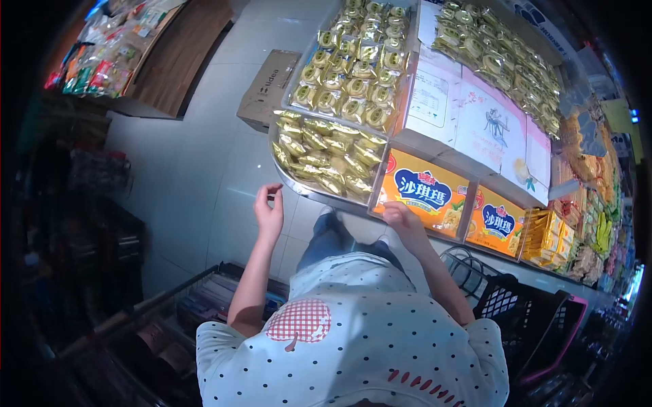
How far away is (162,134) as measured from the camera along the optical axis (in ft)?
3.957

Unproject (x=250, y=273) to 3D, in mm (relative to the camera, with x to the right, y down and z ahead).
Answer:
(-160, 124, 383)

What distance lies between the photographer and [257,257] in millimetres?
389

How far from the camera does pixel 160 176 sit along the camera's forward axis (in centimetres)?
127.2

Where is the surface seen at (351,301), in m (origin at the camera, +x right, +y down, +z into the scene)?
(0.025, 0.111, 0.241)

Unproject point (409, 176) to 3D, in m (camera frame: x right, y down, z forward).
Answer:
(0.201, -0.092, 0.510)

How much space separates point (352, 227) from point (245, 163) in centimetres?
88.9

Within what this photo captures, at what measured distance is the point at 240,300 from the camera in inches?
14.32

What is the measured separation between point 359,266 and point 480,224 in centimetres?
43.1

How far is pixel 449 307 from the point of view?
1.082 feet

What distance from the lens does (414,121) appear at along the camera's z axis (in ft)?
1.317

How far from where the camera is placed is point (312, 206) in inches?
70.04

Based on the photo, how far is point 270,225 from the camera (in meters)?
0.395

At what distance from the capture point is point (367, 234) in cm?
139.7
